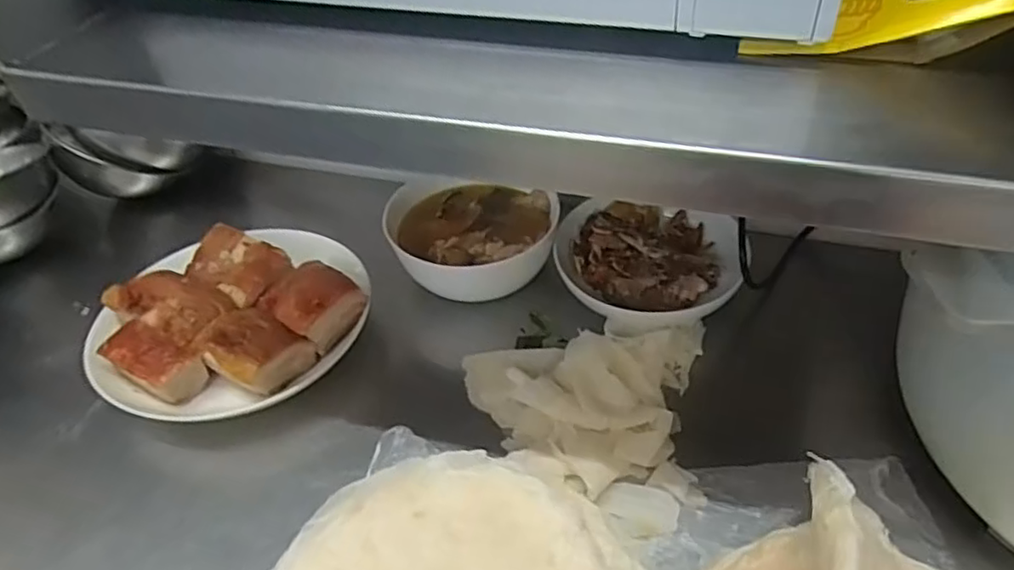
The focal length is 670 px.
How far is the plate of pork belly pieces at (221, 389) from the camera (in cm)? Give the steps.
Endpoints: (82, 364), (370, 291)
Actual span ≈ 29.1 cm
Apparent span = √((370 - 82)² + (364 - 291)²) = 297 px
Distance from the camera = focal length · actual span / apparent span = 670 · 29.1 / 297 = 65.6 cm
